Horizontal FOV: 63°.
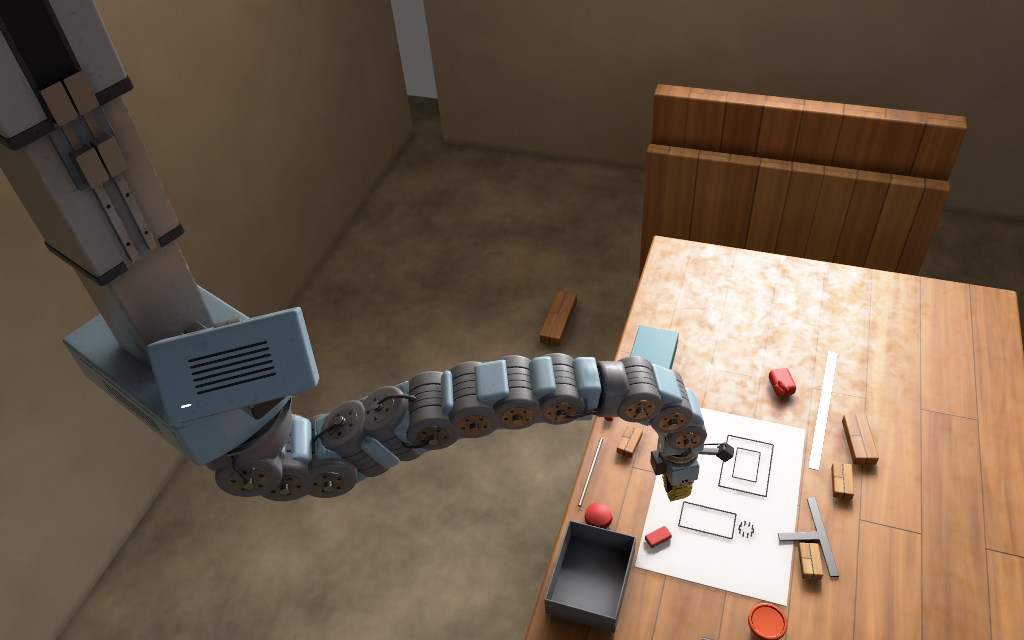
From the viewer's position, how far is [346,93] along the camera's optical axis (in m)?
3.512

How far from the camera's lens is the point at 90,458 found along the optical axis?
2.467m

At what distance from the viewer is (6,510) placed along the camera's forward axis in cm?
220.6

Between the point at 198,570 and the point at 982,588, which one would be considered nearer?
the point at 982,588

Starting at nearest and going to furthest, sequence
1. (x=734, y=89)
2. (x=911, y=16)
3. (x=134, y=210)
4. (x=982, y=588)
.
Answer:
(x=134, y=210)
(x=982, y=588)
(x=911, y=16)
(x=734, y=89)

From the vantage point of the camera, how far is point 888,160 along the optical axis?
265.2 cm

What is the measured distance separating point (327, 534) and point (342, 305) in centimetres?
104.2

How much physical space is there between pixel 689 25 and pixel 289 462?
2.660 m

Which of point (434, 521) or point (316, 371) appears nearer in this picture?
point (316, 371)

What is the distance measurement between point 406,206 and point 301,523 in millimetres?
1631

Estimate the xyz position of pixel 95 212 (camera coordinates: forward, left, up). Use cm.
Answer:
(100.9, 50.4, 13.0)

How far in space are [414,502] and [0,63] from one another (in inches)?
81.17

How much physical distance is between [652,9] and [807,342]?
5.889ft

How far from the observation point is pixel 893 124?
2.563m

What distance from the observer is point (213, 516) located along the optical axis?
2727mm

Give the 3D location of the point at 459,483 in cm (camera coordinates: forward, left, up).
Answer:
(275.1, 17.3, -53.9)

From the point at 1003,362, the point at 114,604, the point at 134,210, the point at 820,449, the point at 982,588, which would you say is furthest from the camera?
the point at 114,604

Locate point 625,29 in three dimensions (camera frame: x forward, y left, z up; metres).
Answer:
(3.416, -0.465, 1.189)

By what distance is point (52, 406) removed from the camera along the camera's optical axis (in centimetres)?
229.2

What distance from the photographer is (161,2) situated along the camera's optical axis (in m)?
2.406

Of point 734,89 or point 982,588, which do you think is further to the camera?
point 734,89

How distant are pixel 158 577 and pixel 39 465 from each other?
1.765 ft

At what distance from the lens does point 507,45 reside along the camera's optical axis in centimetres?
364.1
